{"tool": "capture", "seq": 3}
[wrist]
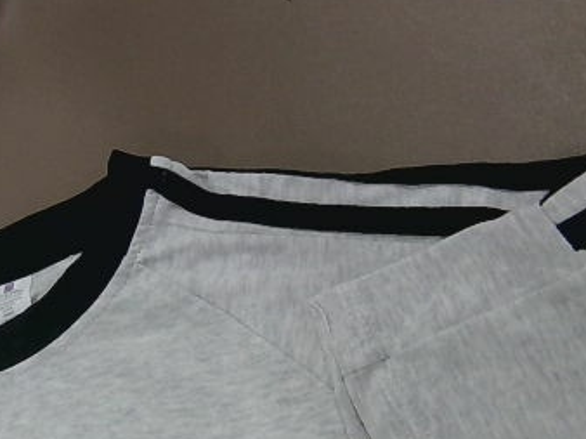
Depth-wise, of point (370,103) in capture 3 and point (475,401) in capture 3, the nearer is point (475,401) in capture 3.
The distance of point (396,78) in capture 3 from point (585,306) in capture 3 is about 0.123 metres.
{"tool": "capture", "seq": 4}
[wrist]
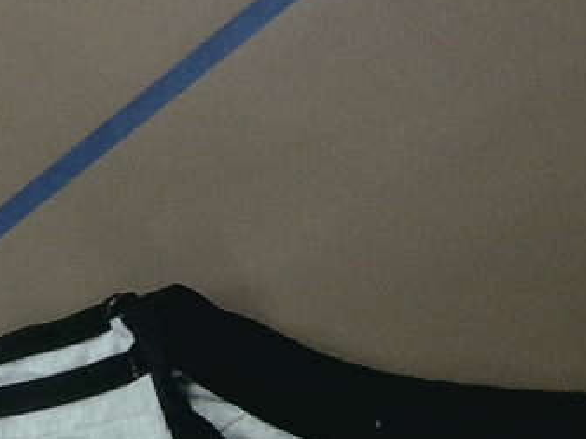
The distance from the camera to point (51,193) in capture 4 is 0.295 metres.
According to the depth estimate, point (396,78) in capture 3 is 0.348 metres from the camera.
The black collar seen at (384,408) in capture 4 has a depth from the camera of 0.259 metres.
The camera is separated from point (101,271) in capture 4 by 0.287 metres.
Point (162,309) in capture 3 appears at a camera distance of 0.342 metres.
